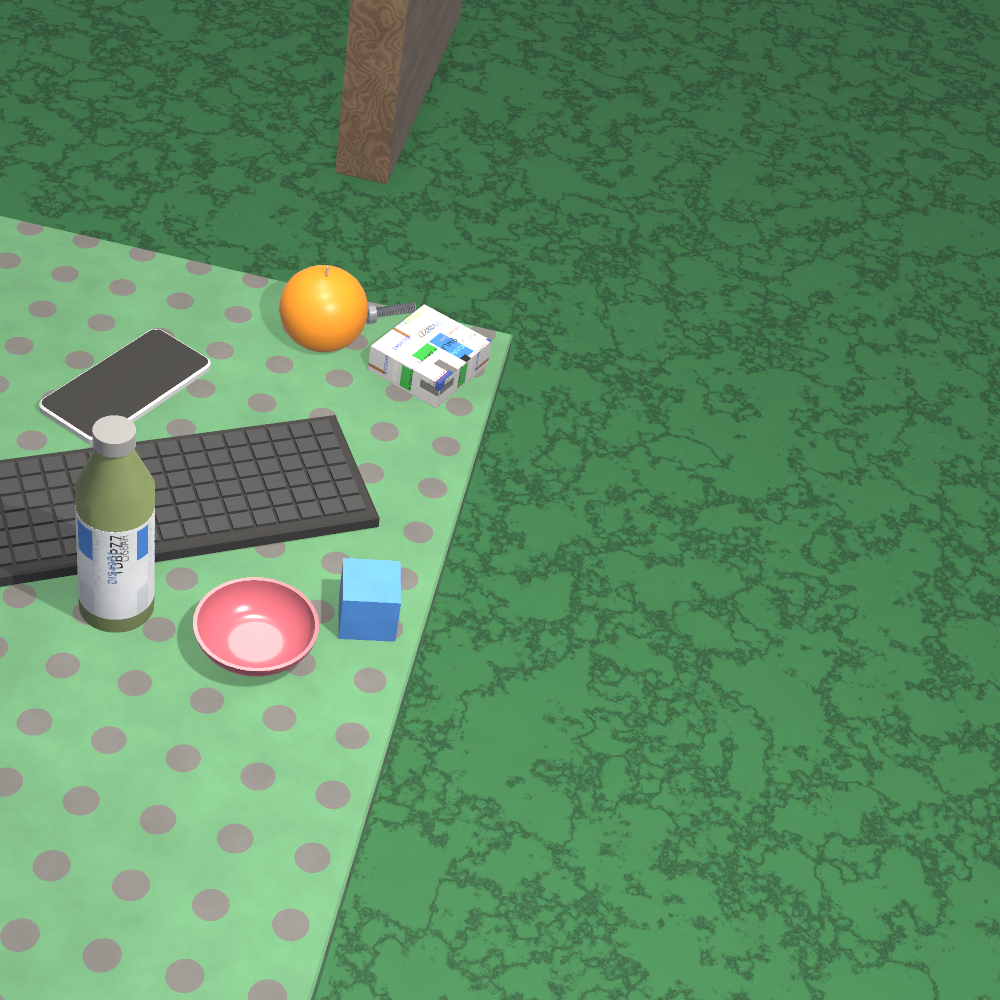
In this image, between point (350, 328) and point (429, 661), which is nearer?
point (350, 328)

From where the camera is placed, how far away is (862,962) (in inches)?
84.18

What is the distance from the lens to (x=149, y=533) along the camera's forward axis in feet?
4.259

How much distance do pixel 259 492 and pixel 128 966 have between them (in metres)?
0.438

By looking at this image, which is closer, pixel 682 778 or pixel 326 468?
pixel 326 468

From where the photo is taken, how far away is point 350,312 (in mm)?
1577

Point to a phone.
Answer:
(125, 383)

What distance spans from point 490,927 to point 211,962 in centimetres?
97.8

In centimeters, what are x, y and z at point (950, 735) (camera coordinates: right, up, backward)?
(61.6, -32.2, -241.9)

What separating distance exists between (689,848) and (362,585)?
39.44 inches

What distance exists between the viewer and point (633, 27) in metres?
3.709

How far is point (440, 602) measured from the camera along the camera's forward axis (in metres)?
2.463

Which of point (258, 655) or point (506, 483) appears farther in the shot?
point (506, 483)

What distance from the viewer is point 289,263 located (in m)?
2.966

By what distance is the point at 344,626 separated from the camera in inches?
53.76

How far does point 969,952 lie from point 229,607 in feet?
3.992

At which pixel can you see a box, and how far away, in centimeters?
(429, 355), 159.0 centimeters

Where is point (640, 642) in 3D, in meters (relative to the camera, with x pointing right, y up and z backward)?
(0.195, -0.198, -2.462)

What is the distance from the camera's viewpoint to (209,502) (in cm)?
143.8
